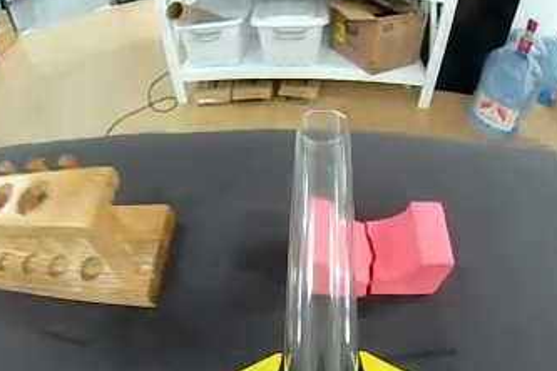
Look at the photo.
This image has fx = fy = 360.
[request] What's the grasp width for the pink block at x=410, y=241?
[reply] ~0.044 meters.
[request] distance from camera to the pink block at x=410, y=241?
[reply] ~0.188 meters.
